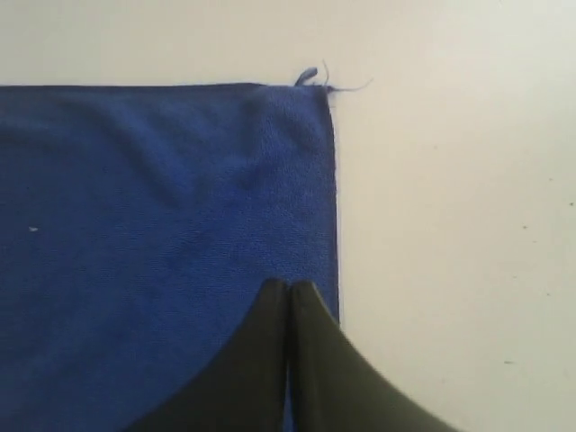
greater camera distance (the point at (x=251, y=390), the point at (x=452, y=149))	point at (x=452, y=149)
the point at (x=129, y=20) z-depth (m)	0.319
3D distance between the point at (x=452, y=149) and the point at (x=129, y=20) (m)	0.245
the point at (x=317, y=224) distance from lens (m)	0.293
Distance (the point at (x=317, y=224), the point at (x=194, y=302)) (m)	0.093
